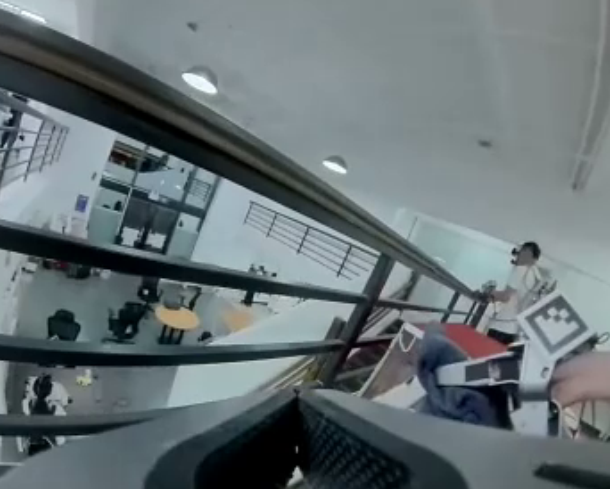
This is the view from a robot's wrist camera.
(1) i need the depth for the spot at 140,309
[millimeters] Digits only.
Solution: 4525
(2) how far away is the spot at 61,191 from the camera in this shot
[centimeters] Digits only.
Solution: 567.8
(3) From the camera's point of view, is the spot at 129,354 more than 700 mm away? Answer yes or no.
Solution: No
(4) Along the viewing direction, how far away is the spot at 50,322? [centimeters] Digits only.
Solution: 307.4
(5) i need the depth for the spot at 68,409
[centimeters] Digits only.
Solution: 226.6
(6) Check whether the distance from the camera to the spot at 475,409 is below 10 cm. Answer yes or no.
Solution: No
